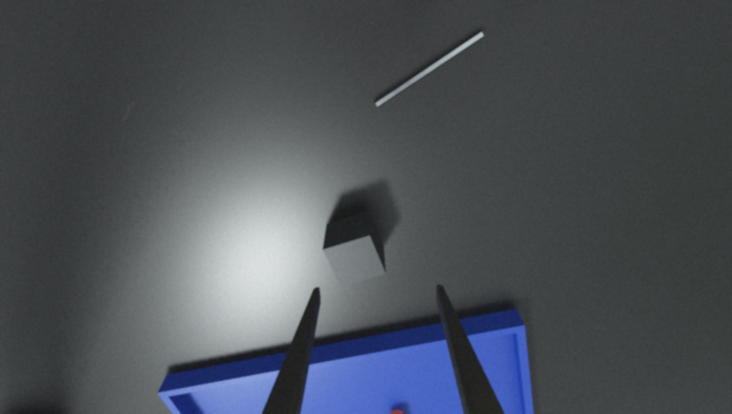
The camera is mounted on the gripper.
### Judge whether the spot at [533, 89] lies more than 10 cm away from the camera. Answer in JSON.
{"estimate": true}

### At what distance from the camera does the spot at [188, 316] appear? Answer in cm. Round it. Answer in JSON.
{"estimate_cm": 31}

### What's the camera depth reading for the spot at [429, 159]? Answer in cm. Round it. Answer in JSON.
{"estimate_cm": 25}

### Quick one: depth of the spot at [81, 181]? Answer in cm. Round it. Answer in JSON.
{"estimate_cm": 25}

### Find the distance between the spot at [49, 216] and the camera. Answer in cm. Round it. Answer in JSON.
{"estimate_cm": 26}

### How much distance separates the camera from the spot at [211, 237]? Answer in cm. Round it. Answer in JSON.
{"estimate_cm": 27}

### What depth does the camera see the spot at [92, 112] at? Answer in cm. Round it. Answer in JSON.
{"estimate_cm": 23}

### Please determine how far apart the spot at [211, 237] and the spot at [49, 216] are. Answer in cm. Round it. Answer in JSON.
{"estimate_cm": 10}

